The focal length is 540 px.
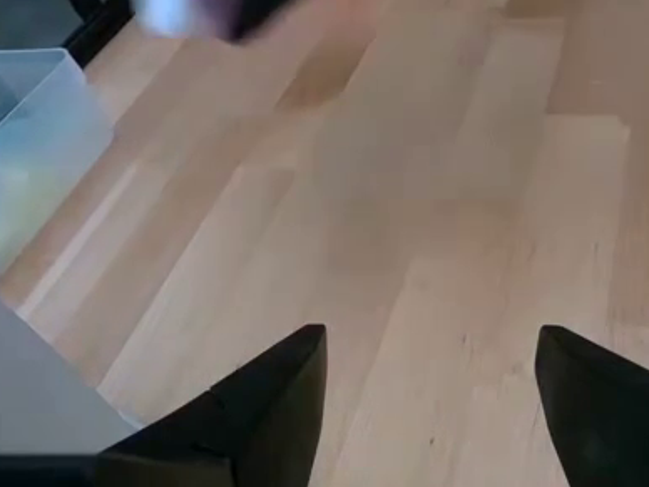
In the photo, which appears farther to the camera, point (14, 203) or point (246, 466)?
point (14, 203)

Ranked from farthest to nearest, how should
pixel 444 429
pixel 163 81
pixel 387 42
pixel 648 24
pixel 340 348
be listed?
pixel 163 81
pixel 387 42
pixel 648 24
pixel 340 348
pixel 444 429

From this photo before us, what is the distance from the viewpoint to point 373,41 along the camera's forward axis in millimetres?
422

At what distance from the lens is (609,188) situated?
10.53 inches

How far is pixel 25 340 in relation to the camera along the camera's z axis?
7.31 inches

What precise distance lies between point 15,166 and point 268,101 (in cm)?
17.2

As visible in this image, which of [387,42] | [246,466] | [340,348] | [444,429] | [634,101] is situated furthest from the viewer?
[387,42]

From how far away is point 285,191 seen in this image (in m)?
0.343

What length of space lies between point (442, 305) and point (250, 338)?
0.100 meters

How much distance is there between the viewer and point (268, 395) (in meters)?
0.076

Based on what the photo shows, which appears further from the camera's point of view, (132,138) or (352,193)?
(132,138)

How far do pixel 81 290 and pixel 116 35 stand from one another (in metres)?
0.319

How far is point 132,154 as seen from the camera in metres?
0.421

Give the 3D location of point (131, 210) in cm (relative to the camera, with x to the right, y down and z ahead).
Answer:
(-12.8, -2.2, 37.9)

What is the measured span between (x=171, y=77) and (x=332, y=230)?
0.251m

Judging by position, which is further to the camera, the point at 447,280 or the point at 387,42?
the point at 387,42

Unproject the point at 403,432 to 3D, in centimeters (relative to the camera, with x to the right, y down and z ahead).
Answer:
(3.4, 8.0, 22.4)

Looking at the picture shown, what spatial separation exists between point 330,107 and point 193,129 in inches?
4.23

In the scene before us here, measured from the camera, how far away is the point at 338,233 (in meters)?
0.308

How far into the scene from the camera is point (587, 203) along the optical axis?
0.875ft

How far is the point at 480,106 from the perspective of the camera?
1.111 ft

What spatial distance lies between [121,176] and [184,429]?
36.9 cm

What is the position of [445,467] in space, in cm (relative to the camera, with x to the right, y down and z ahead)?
(4.9, 9.0, 20.9)
